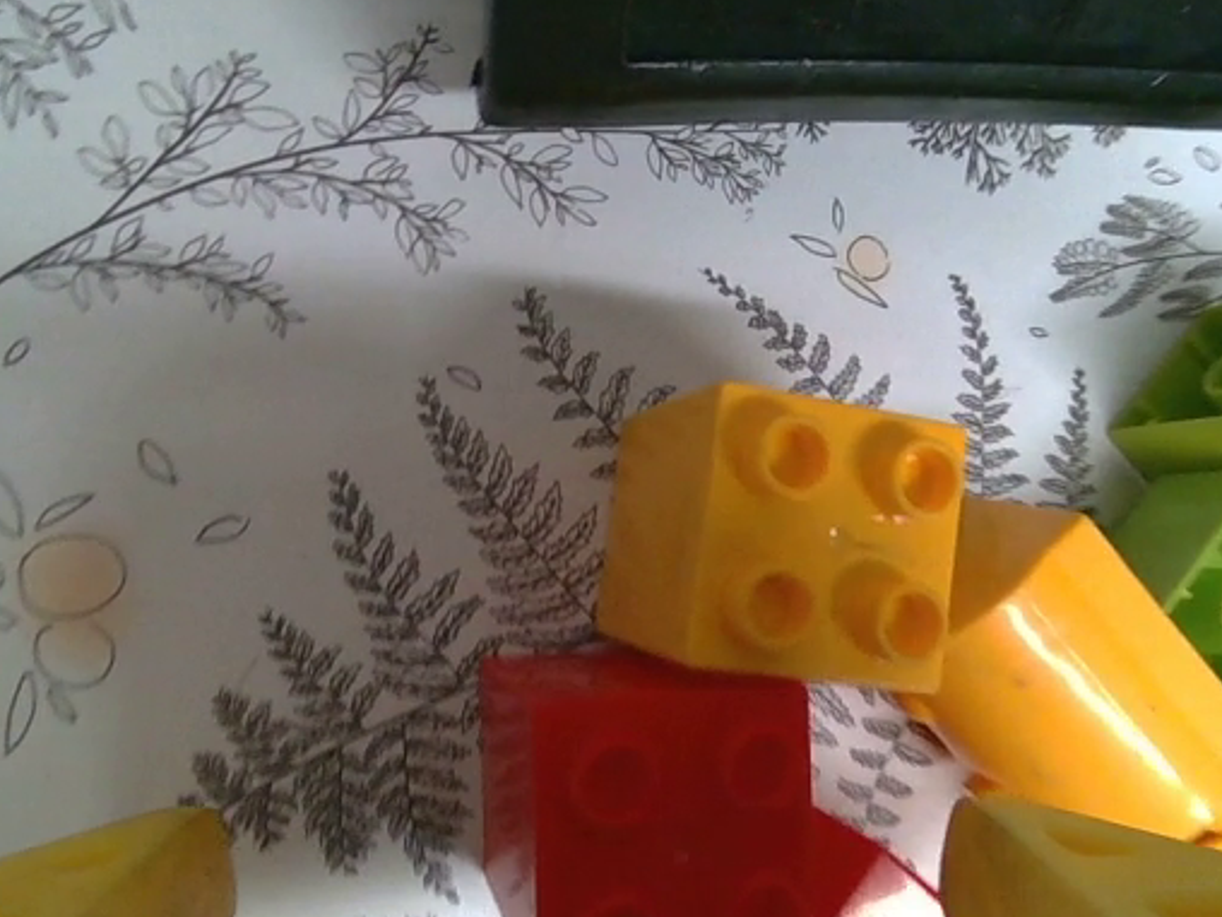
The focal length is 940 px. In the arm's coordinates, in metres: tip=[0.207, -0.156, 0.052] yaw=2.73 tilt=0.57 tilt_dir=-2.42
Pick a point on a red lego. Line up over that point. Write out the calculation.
Red lego: pixel (657, 850)
Where the gripper would land: (579, 837)
Gap right in the picture ≈ 0.008 m
Gap up in the picture ≈ -0.002 m
Picture right, in the arm's axes = (cos(yaw), sin(yaw)) = (cos(2.73), sin(2.73)) = (-0.916, 0.400)
Picture up, in the arm's axes = (-sin(yaw), cos(yaw)) = (-0.400, -0.916)
Move = gap right · picture right + gap up · picture up = 0.008 · (-0.916, 0.400) + (-0.002) · (-0.400, -0.916) = (-0.007, 0.005) m
New position = tip + move = (0.207, -0.156) + (-0.007, 0.005) = (0.200, -0.151) m
Length of the move = √((-0.007)² + 0.005²) = 0.009 m
Lined up before the move (within 0.02 m)? 0.009 < 0.02, so yes
